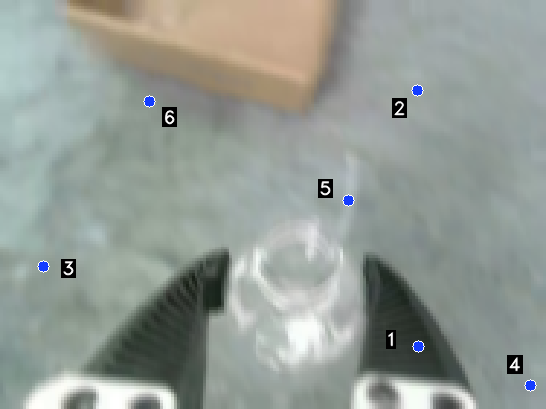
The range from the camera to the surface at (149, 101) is 279 mm.
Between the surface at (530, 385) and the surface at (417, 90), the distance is 223 mm.
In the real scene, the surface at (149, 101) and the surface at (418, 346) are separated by 252 mm, point to point.
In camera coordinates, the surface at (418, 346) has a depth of 89 mm.
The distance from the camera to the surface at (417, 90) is 290 mm.
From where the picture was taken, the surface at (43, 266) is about 256 mm away.
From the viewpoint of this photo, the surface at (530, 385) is 263 mm away.
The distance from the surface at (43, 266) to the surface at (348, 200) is 211 mm.
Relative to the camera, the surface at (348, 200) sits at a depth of 275 mm.
